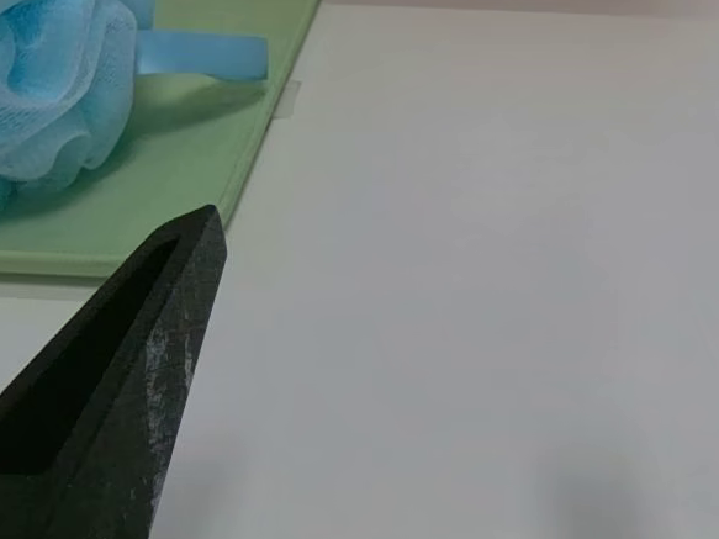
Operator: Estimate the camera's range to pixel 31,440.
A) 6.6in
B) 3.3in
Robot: B) 3.3in
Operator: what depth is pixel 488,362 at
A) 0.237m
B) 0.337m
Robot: A) 0.237m
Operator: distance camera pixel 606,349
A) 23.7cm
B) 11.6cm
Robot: A) 23.7cm
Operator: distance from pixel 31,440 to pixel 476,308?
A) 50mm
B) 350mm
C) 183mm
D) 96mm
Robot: C) 183mm
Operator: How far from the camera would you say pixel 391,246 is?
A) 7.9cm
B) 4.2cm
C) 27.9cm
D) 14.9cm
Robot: C) 27.9cm
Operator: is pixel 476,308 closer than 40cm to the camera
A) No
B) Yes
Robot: B) Yes
